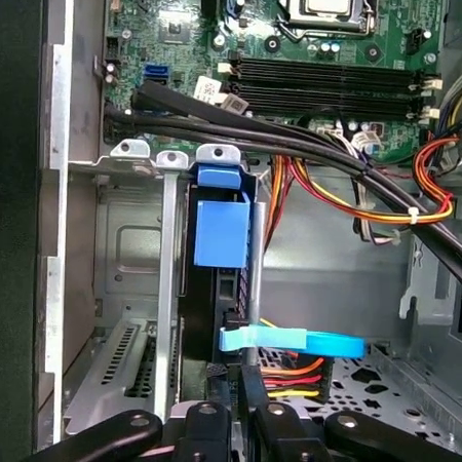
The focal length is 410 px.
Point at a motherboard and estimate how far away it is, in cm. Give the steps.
Location: (281, 41)
Opposite edges: (105, 49), (436, 66)
Apparent span = √((436 - 105)² + (66 - 49)²) = 331 px
True span ≈ 24.3 cm
Depth = focal length × true span / apparent span = 410 × 24.3 / 331 = 30.1 cm
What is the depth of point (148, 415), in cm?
10.8
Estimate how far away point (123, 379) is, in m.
0.216
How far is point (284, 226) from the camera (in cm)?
32.0
